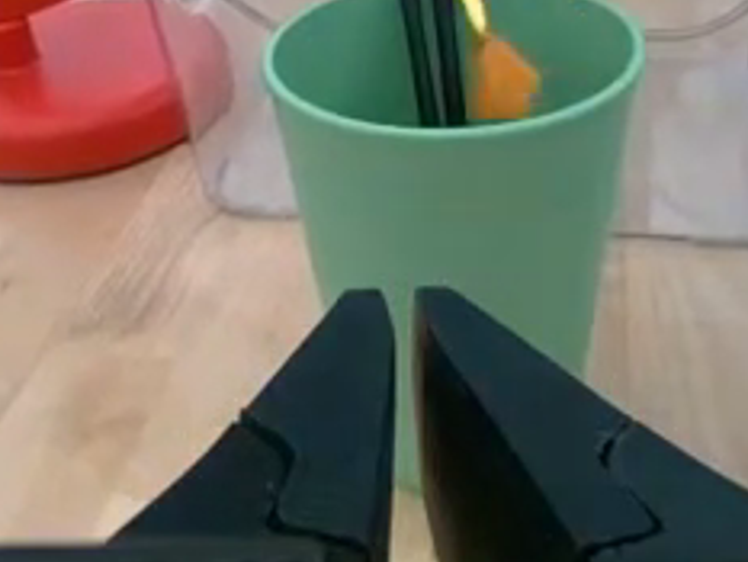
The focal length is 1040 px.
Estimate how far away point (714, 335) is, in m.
0.325
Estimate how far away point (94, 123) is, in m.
0.446
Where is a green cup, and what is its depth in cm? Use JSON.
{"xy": [467, 210], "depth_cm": 21.5}
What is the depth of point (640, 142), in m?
0.343
